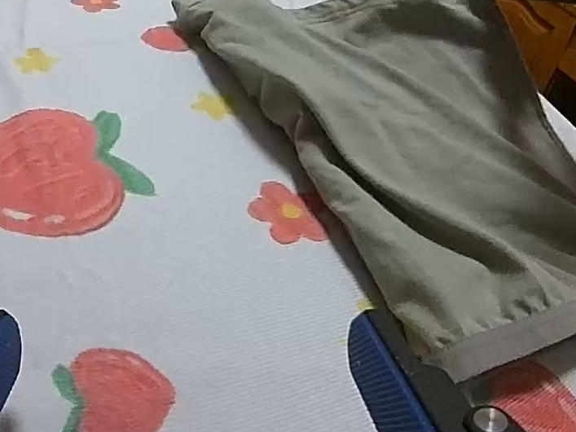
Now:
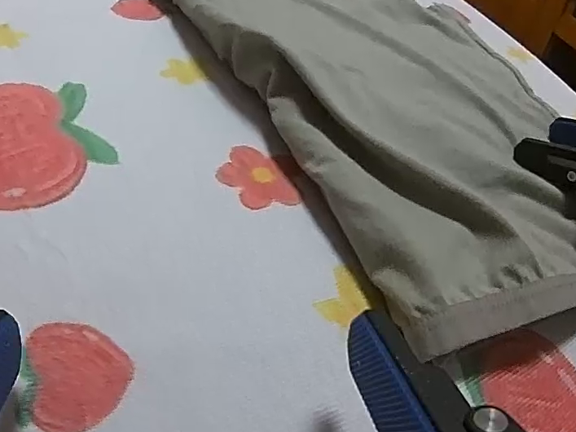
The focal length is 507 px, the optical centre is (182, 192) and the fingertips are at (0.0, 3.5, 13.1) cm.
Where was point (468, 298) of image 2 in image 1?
[483, 329]
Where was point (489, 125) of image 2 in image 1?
[500, 165]
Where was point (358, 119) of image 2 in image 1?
[380, 159]
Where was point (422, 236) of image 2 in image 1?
[441, 272]
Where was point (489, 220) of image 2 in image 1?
[501, 257]
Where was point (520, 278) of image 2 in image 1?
[529, 309]
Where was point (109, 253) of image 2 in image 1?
[149, 283]
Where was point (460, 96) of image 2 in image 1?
[473, 136]
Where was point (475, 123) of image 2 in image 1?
[487, 163]
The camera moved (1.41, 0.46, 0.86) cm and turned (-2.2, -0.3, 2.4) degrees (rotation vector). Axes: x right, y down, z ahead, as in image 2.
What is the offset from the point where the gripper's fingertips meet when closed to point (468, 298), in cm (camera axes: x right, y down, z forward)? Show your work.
Same point in image 1: (483, 329)
Lens distortion: too large to triangulate
Estimated depth ≈ 13.8 cm
Right of the camera ≈ 9.0 cm
Down from the camera ≈ 3.3 cm
From the fingertips = (right, down, depth) − fingertips = (9.0, 3.3, 13.8) − (0.0, 3.5, 13.1) = (9.0, -0.2, 0.7) cm
Between the fingers? no
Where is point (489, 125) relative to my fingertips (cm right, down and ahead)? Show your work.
Same point in image 1: (500, 165)
Lens distortion: too large to triangulate
Estimated depth ≈ 22.2 cm
Right of the camera ≈ 15.6 cm
Down from the camera ≈ -3.4 cm
From the fingertips = (right, down, depth) − fingertips = (15.6, -3.4, 22.2) − (0.0, 3.5, 13.1) = (15.6, -6.9, 9.1) cm
Between the fingers? no
